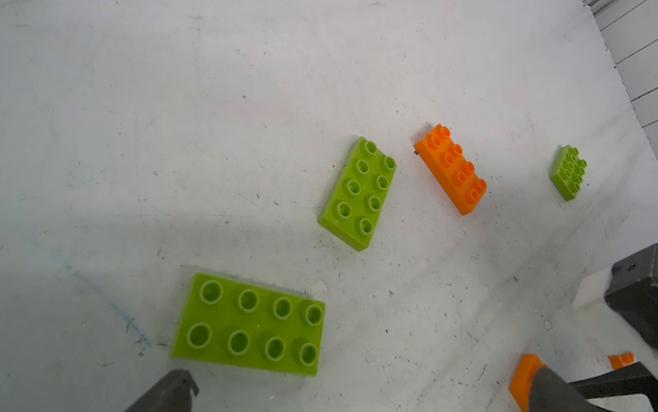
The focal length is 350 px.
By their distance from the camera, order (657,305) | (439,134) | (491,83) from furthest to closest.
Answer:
(491,83)
(439,134)
(657,305)

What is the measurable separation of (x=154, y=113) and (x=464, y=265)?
21.4 centimetres

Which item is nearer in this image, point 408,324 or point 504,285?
point 408,324

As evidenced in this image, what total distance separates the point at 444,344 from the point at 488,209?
118 millimetres

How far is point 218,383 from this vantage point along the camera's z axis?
6.03 inches

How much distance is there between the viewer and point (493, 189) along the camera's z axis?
0.298 metres

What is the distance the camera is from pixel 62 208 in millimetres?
143

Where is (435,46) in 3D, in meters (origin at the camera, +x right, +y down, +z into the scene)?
(0.103, -0.143, 0.323)

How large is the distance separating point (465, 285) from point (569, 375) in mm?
118

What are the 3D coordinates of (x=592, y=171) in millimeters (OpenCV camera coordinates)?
(325, -41, 417)

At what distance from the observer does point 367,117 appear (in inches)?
9.68

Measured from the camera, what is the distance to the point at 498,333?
245mm

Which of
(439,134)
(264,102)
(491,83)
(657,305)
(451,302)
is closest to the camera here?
(657,305)

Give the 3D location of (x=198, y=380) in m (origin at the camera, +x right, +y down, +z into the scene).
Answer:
(-0.052, 0.066, 0.150)

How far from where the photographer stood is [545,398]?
0.281 feet

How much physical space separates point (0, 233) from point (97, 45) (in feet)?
0.289

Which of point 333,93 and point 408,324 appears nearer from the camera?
point 408,324

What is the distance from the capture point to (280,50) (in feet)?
0.735

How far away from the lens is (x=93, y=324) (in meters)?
0.138

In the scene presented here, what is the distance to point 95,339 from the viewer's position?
13.7 centimetres

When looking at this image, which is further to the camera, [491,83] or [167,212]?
[491,83]

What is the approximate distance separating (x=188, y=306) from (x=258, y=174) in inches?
2.82
